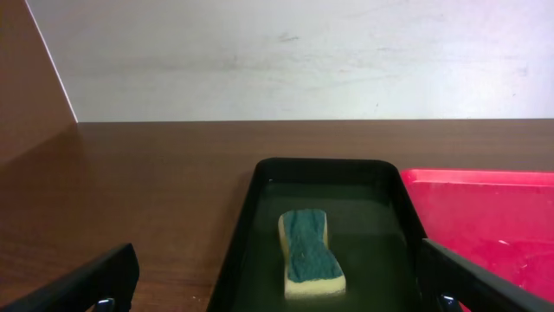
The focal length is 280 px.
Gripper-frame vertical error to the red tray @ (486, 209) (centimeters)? down: 13.8
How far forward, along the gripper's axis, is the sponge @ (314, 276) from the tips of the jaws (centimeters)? 10.4
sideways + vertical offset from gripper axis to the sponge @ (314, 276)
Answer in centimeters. right: 3.3; down: 13.0
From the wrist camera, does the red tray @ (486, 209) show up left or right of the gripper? right
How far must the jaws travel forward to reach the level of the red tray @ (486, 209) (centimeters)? 21.1
